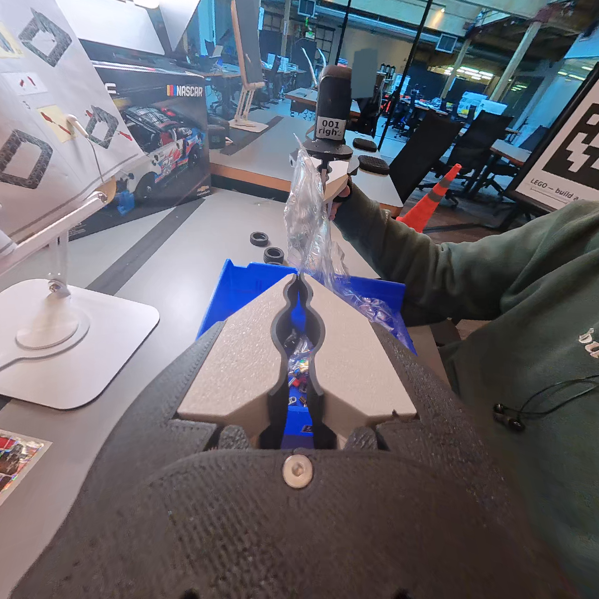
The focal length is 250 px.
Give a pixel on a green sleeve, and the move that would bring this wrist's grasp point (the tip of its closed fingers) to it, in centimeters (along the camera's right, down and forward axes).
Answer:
(437, 269), offset (23.9, -3.8, 28.2)

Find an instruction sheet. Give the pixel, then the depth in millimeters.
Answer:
[48,84], 276 millimeters

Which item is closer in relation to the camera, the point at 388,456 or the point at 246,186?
the point at 388,456

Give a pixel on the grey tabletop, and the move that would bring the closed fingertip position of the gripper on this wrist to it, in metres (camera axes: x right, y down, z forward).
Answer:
(181, 233), offset (-0.266, -0.135, 0.415)

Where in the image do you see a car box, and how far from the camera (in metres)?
(162, 136), 0.538 metres

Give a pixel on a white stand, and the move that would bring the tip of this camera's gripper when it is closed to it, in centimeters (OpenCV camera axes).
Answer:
(74, 337), offset (-30.1, 6.5, 18.3)

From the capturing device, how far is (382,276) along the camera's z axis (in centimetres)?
48.3

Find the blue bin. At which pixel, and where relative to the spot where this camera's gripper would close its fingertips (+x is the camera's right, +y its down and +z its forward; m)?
(246, 291), offset (-0.084, 0.002, 0.244)

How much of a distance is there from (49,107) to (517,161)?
3.616 meters

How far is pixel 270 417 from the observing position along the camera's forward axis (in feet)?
0.236

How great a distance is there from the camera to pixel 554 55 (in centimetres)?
462.9

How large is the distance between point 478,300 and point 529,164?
610 mm

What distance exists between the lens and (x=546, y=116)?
4.555 m

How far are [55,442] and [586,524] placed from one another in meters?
0.515

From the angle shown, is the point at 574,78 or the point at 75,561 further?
the point at 574,78

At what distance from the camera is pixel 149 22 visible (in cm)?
50.2

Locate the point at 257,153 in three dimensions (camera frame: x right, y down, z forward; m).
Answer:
(-0.149, -0.519, 0.893)

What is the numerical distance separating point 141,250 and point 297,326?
35.4 cm

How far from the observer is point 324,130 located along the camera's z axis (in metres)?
0.359

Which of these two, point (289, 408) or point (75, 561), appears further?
point (289, 408)

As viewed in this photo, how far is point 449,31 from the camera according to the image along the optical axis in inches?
189.84

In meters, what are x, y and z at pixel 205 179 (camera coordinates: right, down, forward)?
(-0.258, -0.328, 0.688)

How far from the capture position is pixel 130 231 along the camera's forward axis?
539 millimetres
